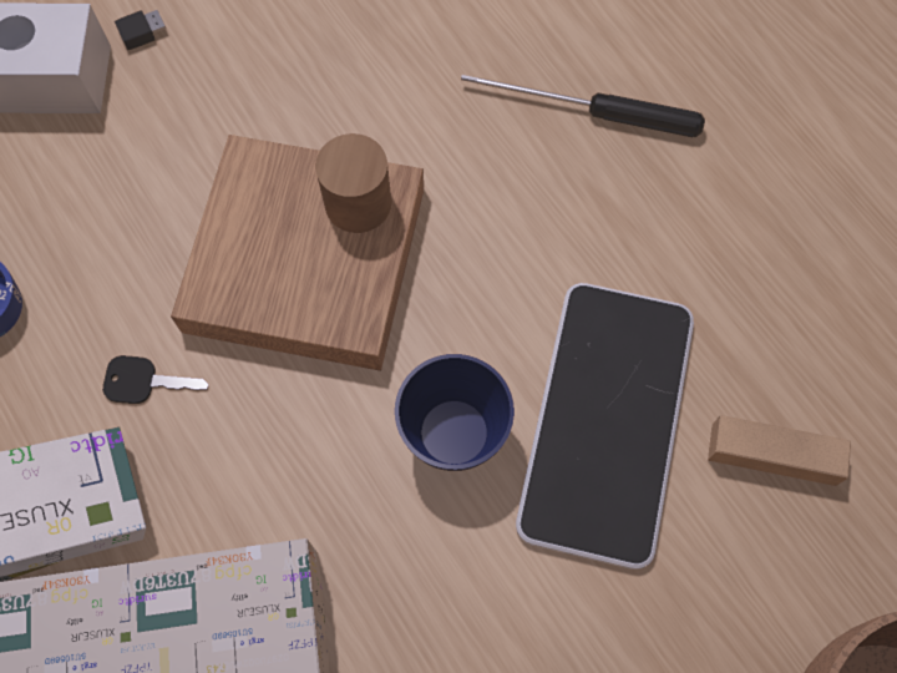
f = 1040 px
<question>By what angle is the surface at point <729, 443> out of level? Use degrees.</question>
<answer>0</answer>
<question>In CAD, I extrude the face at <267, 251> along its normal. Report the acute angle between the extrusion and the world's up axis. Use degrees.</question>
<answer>0</answer>
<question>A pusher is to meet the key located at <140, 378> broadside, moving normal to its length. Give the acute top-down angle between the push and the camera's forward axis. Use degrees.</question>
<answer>6</answer>
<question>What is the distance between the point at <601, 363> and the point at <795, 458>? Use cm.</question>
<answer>11.2</answer>
